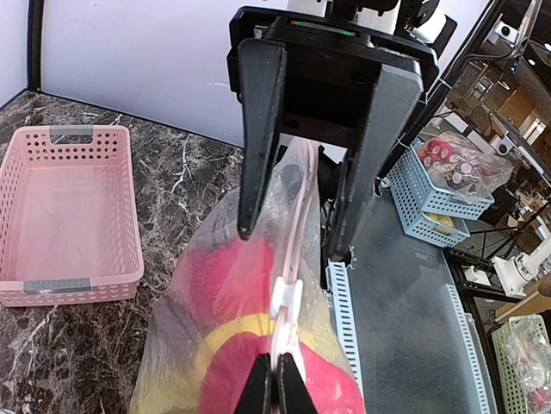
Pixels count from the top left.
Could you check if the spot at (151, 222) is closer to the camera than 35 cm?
nope
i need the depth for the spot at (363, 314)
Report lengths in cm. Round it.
49 cm from the camera.
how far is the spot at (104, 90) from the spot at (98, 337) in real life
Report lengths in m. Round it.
I'd say 0.60 m.
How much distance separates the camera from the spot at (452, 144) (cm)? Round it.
Roughly 63 cm from the viewpoint.
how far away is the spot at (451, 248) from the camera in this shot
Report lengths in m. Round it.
0.74 m.
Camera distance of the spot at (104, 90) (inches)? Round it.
Roughly 25 in.
